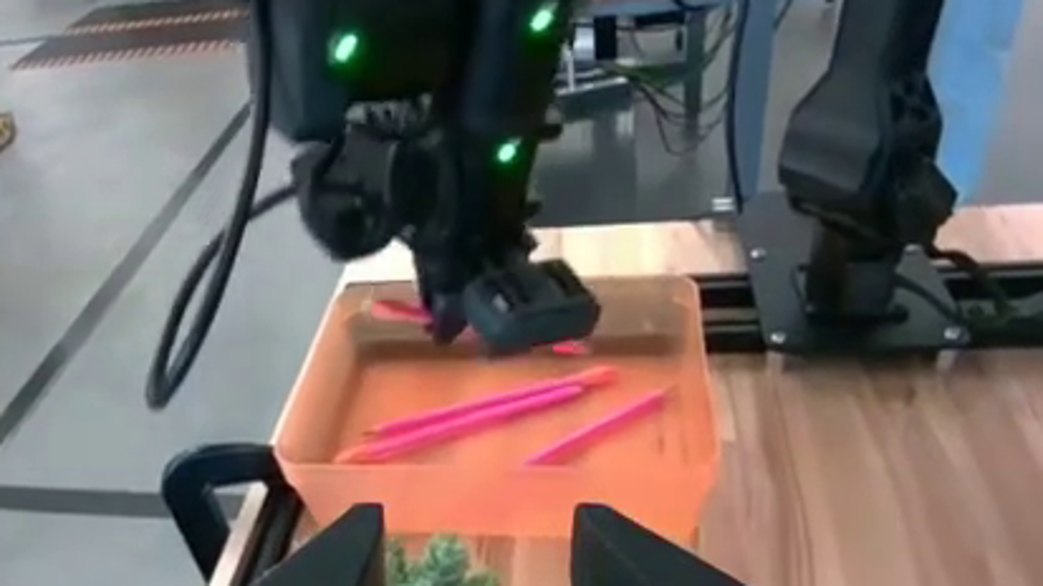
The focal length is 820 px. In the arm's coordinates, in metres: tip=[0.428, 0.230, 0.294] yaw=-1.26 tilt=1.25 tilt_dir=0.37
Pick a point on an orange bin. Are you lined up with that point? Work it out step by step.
Orange bin: at (465, 488)
Spot straight below the gripper: below the image
Gap right in the image ≈ -0.031 m
Gap up in the image ≈ 0.264 m
Image right, in the arm's axes = (cos(yaw), sin(yaw)) = (cos(-1.26), sin(-1.26)) = (0.306, -0.952)
Image up, in the arm's axes = (-sin(yaw), cos(yaw)) = (0.952, 0.306)
Move = gap right · image right + gap up · image up = -0.031 · (0.306, -0.952) + 0.264 · (0.952, 0.306) = (0.242, 0.110) m
Target = tip + move = (0.428, 0.230) + (0.242, 0.110) = (0.670, 0.340) m
Distance to move = √(0.242² + 0.110²) = 0.266 m
Lined up (within 0.02 m)? 0.266 ≥ 0.02, so no
